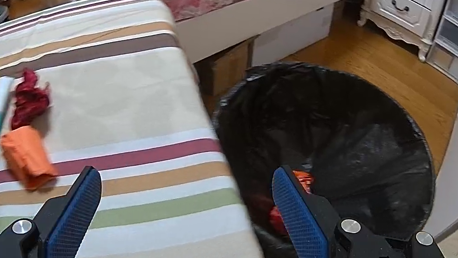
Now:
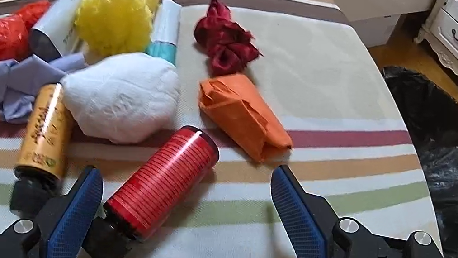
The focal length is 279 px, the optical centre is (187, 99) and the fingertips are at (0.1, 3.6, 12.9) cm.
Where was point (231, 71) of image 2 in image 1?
[19, 125]
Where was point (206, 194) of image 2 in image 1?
out of view
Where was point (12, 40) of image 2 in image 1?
out of view
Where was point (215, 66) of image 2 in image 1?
[13, 123]
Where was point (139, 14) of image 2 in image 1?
out of view
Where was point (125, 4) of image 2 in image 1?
out of view
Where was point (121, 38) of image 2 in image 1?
out of view
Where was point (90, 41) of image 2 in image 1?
out of view
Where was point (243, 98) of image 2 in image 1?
[14, 145]
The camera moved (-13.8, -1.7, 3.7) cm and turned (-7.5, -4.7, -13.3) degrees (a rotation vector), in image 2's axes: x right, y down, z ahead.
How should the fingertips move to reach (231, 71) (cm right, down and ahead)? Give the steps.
Same point in image 1: (19, 125)
Lens distortion: too large to triangulate
Estimated depth: about 16.0 cm
Right of the camera = (x - centre x) * depth / focal length = (231 - 187) * 16.0 / 279 = 2.5 cm
Down from the camera = (y - centre y) * depth / focal length = (71 - 99) * 16.0 / 279 = -1.6 cm
From the fingertips = (right, down, depth) - fingertips = (2.5, -1.6, 16.0) - (0.1, 3.6, 12.9) = (2.4, -5.2, 3.1) cm
Between the fingers? no
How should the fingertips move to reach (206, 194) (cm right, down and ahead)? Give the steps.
Same point in image 1: out of view, so can't triangulate
Estimated depth: about 12.5 cm
Right of the camera: about 0.9 cm
Down from the camera: about 4.4 cm
From the fingertips = (right, down, depth) - fingertips = (0.9, 4.4, 12.5) - (0.1, 3.6, 12.9) = (0.8, 0.8, -0.4) cm
Between the fingers? yes
